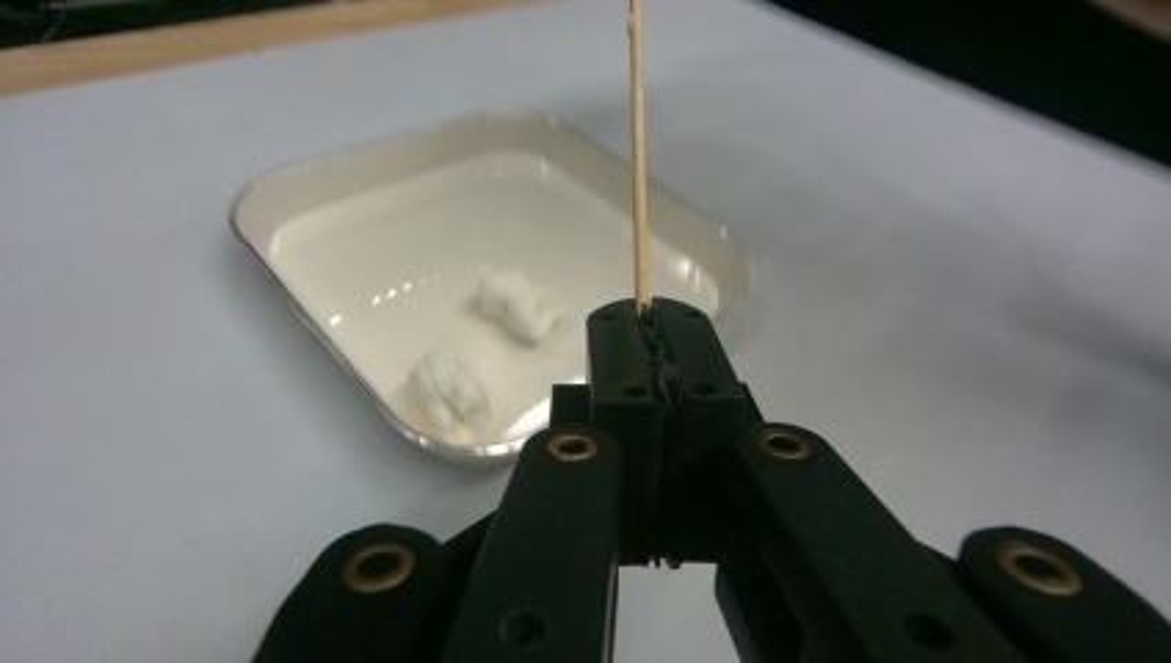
How wide is the white marshmallow @ (517, 305) where the fingers would close on it in cm? Number only.

1.7

distance camera the shallow white tray @ (379, 225)
[cm] Number only.

24.1

Please tell me how long the white marshmallow @ (517, 305) is. [cm] Number only.

3.1

